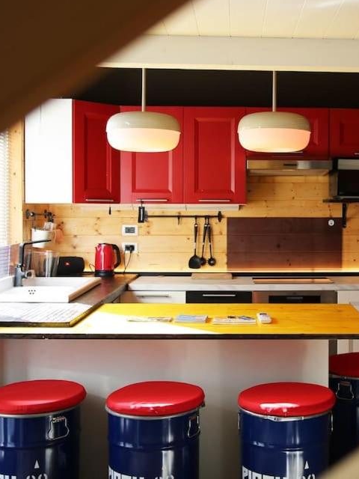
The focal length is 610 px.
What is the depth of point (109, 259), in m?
4.738
